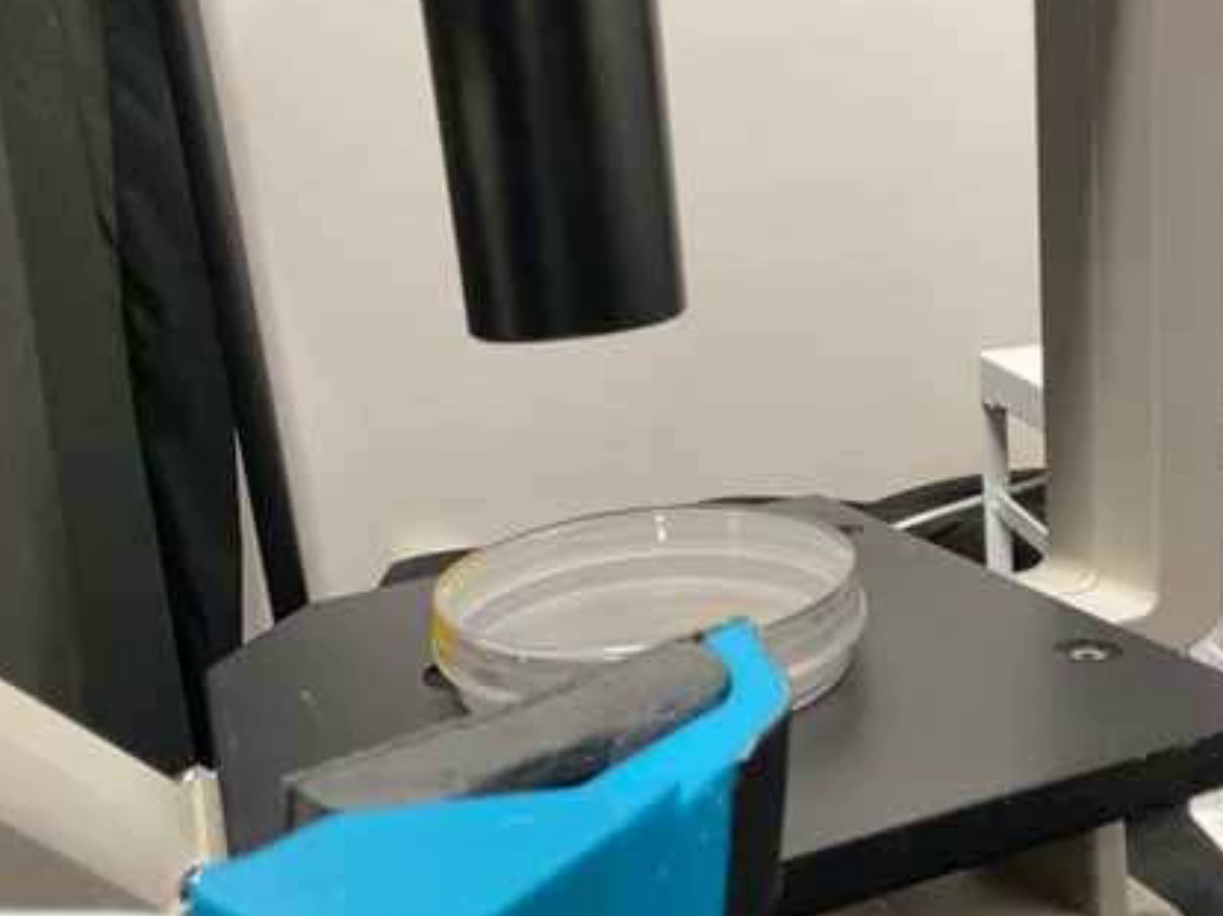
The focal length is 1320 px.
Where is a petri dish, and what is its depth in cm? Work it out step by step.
Pixel: (564, 599)
Endpoints: (434, 612), (864, 604)
Size in the image = √((864 - 434)² + (612 - 604)²) = 430 px
True size ≈ 8.4 cm
Depth = focal length · true size / size in the image = 1320 · 8.4 / 430 = 25.8 cm
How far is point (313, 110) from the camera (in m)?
1.039
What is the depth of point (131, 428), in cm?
103.0
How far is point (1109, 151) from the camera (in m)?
0.282
